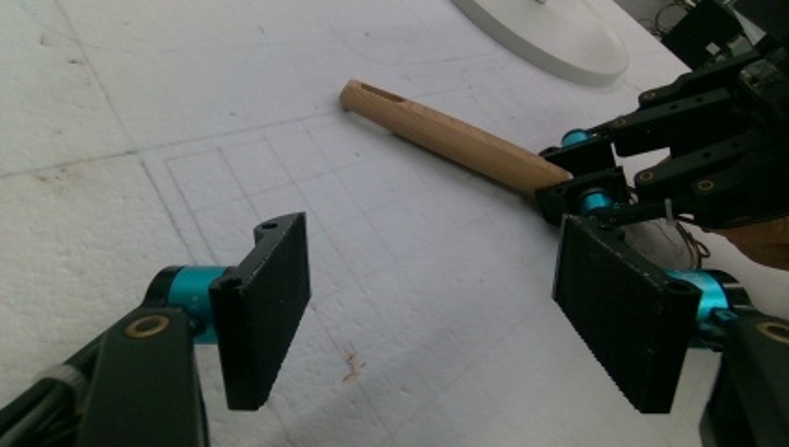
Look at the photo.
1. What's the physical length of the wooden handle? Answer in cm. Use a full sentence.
A ruler laid along the wooden handle would read about 11cm.
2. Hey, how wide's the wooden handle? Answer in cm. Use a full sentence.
Edge to edge, the wooden handle spans 2cm.
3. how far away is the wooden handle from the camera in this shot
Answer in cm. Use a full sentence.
From the look of it, the wooden handle is 20cm from the camera.
